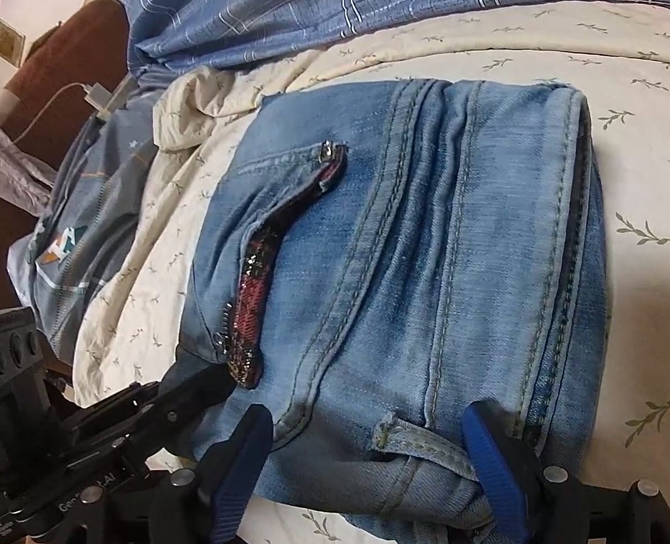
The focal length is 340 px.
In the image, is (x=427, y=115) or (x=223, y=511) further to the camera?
(x=427, y=115)

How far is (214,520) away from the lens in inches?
2.24

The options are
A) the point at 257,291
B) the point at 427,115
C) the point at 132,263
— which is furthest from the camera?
the point at 132,263

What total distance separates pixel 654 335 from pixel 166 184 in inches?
20.10

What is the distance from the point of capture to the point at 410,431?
0.328 feet

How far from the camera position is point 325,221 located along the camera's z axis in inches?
5.62

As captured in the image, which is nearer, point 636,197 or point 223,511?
point 223,511

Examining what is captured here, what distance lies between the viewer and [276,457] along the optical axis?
0.119 meters

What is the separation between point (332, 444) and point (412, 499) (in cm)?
3.7

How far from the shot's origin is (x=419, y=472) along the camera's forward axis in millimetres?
92

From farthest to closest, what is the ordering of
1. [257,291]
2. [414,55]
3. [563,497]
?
[414,55]
[257,291]
[563,497]

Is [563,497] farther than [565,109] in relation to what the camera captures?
No

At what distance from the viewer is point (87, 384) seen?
346 millimetres

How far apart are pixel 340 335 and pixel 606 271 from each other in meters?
0.113

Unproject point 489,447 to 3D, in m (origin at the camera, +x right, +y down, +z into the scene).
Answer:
(0.041, 0.047, 0.076)

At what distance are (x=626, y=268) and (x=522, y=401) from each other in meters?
0.075

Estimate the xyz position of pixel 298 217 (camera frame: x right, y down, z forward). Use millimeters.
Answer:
(-16, -24, 151)

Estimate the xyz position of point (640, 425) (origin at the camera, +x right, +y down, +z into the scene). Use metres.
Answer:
(0.112, 0.053, 0.078)

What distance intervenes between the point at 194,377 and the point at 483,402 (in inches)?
5.20

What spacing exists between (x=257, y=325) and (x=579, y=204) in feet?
0.465

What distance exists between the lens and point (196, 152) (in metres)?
0.415

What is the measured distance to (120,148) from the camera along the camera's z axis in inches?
18.62

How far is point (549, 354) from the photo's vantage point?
92 mm
